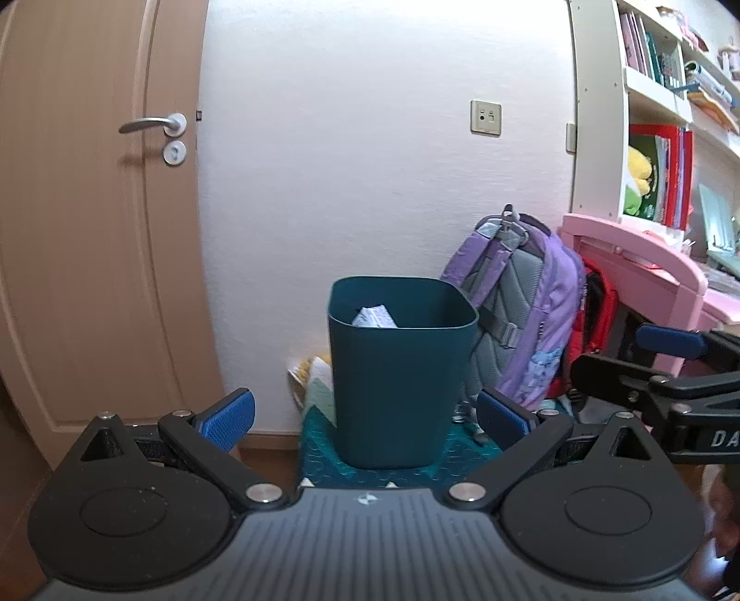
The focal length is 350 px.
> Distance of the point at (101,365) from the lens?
approx. 71.3 centimeters
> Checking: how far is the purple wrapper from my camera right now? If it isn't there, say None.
None
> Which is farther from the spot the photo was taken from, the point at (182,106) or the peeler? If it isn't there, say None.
None
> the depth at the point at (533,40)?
approx. 64.2 centimeters
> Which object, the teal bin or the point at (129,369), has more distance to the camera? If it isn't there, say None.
the point at (129,369)
